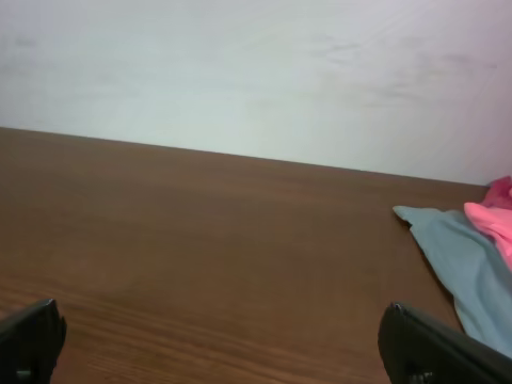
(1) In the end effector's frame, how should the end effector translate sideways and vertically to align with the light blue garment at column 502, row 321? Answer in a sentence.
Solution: Go 24.7 centimeters right and 15.9 centimeters down.
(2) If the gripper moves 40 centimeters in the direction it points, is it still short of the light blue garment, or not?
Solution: no
